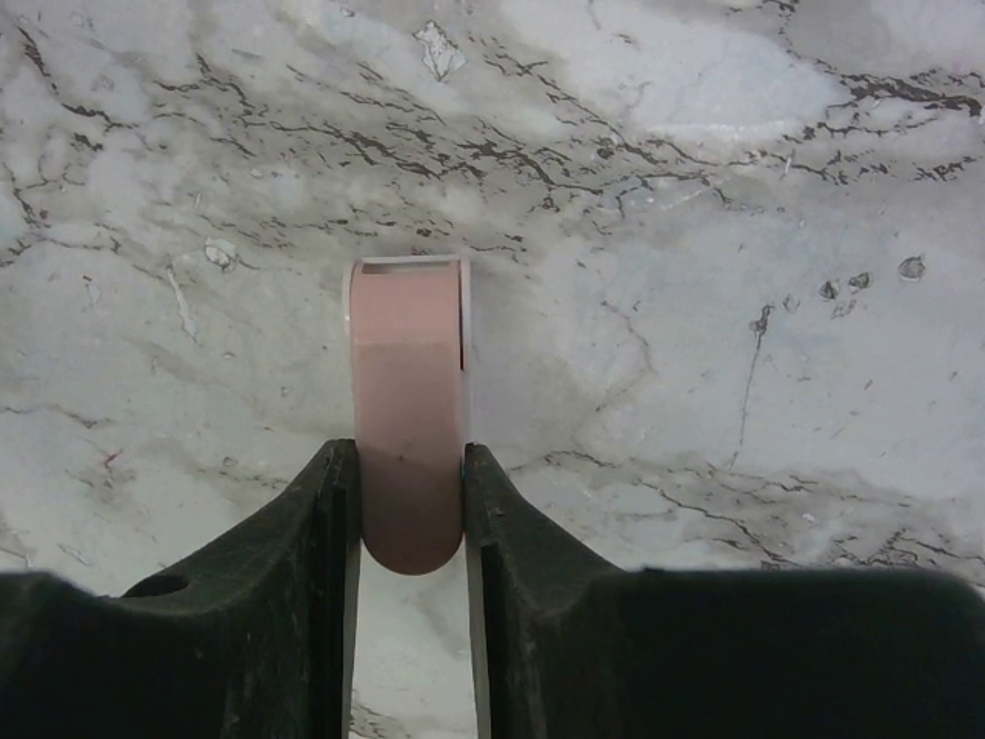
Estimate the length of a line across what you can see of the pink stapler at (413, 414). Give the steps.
Real size ~ 2.2 cm
Edges: (354, 414), (465, 414)
Apparent size = 465 - 354 = 111 px
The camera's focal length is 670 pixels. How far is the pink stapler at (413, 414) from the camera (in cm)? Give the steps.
Depth = focal length * real size / apparent size = 670 * 2.2 / 111 = 13.3 cm
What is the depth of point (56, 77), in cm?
15.0
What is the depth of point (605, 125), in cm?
14.9
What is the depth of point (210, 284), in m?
0.17
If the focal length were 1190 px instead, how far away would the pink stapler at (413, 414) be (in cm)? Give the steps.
Depth = focal length * real size / apparent size = 1190 * 2.2 / 111 = 23.6 cm
